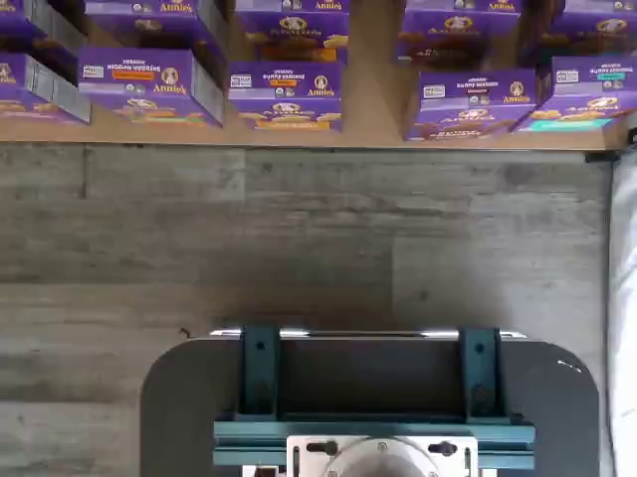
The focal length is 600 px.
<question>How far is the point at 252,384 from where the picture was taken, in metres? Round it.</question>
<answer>0.64</answer>
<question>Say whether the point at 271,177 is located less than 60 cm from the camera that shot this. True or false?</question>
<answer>false</answer>
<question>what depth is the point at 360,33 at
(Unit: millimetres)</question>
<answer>910</answer>
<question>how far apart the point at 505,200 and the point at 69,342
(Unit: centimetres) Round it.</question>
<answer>76</answer>
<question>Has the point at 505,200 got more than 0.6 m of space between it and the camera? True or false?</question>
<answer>true</answer>
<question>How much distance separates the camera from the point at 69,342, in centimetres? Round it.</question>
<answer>102</answer>
